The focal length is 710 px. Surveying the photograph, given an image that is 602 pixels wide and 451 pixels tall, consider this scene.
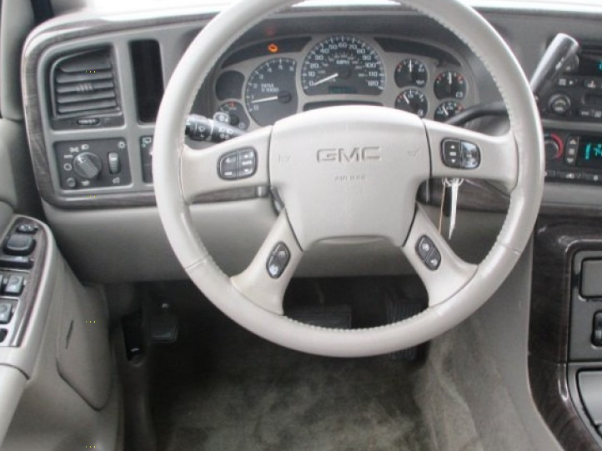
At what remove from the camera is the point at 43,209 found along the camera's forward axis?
62.7 inches

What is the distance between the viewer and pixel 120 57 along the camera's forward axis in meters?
1.43

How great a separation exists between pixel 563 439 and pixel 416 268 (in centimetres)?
52

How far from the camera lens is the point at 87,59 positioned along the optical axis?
145 centimetres

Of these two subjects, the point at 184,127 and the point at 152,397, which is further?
the point at 152,397

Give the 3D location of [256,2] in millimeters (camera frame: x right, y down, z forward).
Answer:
(-60, -304, 974)

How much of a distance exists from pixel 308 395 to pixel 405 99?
104 cm

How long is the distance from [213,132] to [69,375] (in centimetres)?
64

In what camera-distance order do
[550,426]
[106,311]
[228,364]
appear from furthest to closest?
1. [228,364]
2. [106,311]
3. [550,426]

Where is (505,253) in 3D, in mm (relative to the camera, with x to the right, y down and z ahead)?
(316, 44, 1079)

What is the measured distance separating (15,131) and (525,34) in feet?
3.51

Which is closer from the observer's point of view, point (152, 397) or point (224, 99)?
point (224, 99)

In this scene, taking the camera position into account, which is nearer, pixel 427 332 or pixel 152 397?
pixel 427 332

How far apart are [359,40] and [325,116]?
17.2 inches

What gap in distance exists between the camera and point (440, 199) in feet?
4.48

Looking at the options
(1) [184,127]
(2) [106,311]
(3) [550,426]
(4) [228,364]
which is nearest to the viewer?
(1) [184,127]

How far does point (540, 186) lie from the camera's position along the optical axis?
1064mm

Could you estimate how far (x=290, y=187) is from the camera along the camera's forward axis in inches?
43.0

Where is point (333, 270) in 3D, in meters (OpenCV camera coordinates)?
(0.08, 0.11, 1.69)

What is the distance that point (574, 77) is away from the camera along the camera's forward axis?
1.38 meters

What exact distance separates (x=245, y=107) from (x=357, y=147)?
0.48 metres

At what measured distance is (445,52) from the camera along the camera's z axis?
4.76ft

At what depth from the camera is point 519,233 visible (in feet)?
3.52
